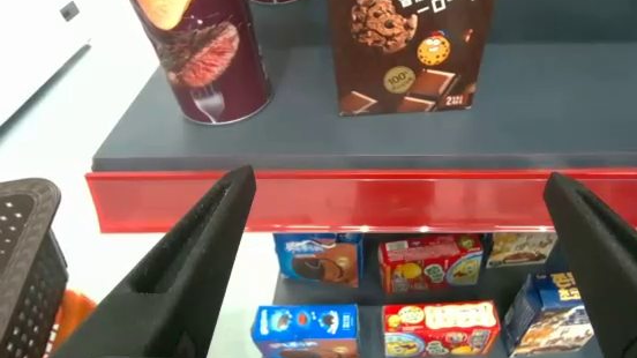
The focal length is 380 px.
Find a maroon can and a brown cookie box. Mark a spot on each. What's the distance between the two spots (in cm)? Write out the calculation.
Maroon can: pixel (208, 50), depth ≈ 20.9 cm
Brown cookie box: pixel (411, 44), depth ≈ 20.9 cm
Difference in the image plane ≈ 11.3 cm
Depth difference = 20.9 − 20.9 = 0.0 cm
Total distance = √(difference in the image plane² + depth difference²) = √(11.3² + 0.0²) = 11.3 cm
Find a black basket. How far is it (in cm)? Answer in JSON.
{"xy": [23, 280], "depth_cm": 25.3}
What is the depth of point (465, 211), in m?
0.223
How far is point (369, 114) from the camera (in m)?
0.243
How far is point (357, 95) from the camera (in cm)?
23.3
